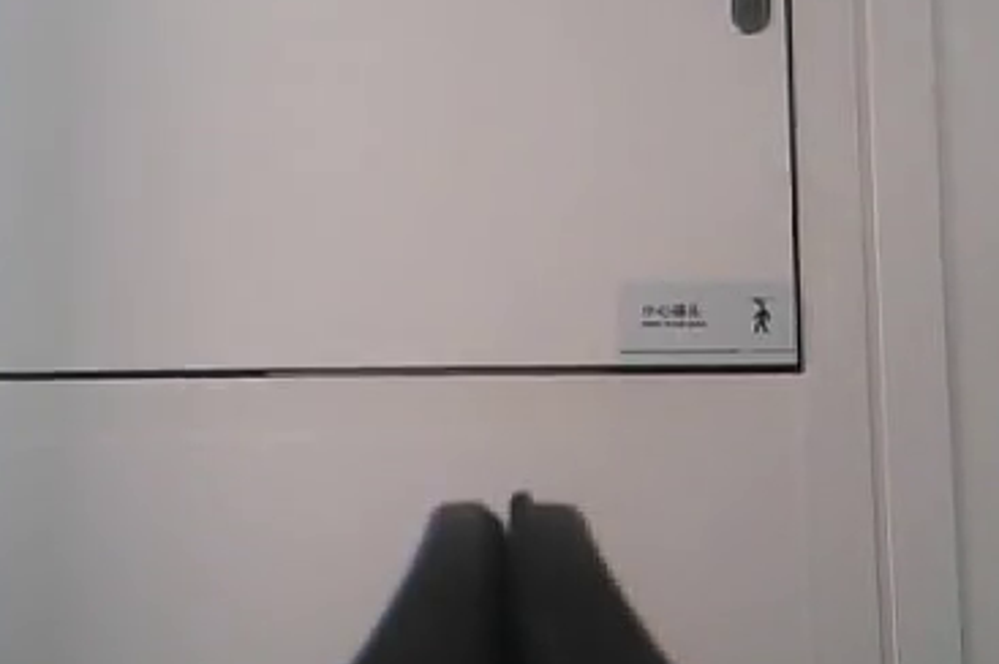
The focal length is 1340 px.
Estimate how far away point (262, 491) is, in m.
1.108
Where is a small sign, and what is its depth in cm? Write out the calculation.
Pixel: (698, 322)
Edges: (619, 322), (796, 322)
Span in the image = 796 - 619 = 177 px
True span ≈ 14.7 cm
Depth = focal length * true span / span in the image = 1340 * 14.7 / 177 = 111.3 cm
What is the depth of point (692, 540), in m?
1.095
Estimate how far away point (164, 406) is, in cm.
112.3
